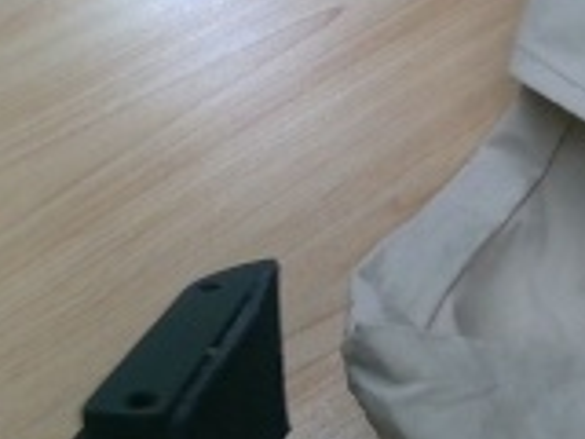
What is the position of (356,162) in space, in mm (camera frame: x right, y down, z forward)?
(14, -12, 170)

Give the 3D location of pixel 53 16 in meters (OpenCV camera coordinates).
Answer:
(-0.058, -0.050, 0.217)

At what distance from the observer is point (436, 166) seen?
16.5 centimetres

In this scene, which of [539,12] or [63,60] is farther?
[63,60]

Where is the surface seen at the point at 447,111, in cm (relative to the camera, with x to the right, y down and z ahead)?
(3.4, -2.4, 17.3)

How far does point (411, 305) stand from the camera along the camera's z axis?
5.00 inches

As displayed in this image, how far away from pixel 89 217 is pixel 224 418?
10.2 cm

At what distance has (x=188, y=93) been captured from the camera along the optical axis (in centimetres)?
19.2

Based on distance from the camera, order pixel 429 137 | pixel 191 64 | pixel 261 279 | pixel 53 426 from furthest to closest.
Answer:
pixel 191 64
pixel 429 137
pixel 53 426
pixel 261 279

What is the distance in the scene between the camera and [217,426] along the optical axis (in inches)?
3.10

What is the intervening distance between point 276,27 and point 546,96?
7.8cm

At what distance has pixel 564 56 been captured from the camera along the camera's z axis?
14.9 centimetres

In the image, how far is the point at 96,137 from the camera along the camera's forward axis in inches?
7.46

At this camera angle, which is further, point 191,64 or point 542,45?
point 191,64

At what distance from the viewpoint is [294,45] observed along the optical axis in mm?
194

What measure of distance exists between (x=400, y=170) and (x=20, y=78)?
0.318ft

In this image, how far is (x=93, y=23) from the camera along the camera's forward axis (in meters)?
0.213

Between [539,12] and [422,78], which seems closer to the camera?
[539,12]

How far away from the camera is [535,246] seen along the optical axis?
0.475ft

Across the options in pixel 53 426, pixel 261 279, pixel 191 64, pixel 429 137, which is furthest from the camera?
pixel 191 64

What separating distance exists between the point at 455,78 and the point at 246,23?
55 millimetres
